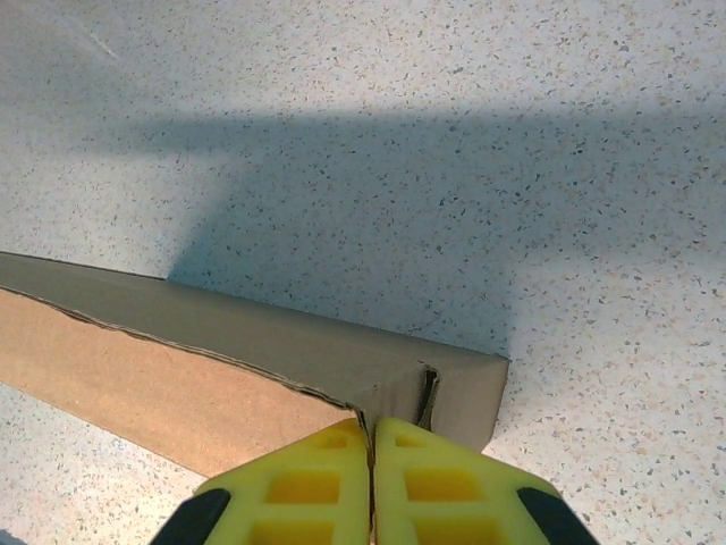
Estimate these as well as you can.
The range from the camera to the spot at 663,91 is 25.5 centimeters.
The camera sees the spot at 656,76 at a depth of 25.8 centimeters.
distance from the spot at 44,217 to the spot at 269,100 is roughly 28.6 centimeters
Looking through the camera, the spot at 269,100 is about 37.2 centimeters away.
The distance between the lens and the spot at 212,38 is 41.5 centimeters.
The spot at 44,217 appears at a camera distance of 46.4 centimeters.
